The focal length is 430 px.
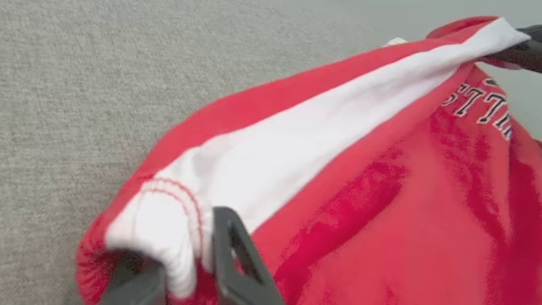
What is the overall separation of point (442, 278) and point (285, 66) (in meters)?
0.142

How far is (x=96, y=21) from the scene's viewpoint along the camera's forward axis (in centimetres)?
19.2

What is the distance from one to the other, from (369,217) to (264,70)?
0.106 metres

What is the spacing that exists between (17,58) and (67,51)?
0.072 feet

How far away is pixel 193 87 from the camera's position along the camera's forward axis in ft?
0.654

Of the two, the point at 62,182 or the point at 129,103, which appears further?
the point at 129,103

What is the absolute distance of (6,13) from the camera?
0.162 meters

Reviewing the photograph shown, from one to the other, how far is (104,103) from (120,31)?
0.174ft

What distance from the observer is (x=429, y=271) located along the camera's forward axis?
0.178 m

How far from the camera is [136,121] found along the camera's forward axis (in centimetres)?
16.3

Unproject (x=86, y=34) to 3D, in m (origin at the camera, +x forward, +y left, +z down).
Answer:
(0.182, 0.080, -0.051)

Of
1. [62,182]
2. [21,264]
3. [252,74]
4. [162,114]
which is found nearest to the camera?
[21,264]

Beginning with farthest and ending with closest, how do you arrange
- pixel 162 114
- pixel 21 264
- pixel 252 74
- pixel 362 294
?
pixel 252 74, pixel 162 114, pixel 362 294, pixel 21 264

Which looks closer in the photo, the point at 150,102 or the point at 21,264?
the point at 21,264

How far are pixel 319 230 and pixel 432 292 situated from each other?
51 millimetres

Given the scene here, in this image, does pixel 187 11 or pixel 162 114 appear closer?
pixel 162 114

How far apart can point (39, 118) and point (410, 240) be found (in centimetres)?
15.0

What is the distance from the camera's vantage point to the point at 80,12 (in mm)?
190

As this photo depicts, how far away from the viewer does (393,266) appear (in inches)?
6.66

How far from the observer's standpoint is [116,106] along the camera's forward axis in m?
0.162

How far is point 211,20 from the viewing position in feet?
0.844

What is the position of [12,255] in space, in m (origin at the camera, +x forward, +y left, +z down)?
(0.104, 0.068, 0.027)

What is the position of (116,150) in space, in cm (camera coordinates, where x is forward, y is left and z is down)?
(14.8, 5.5, -0.1)
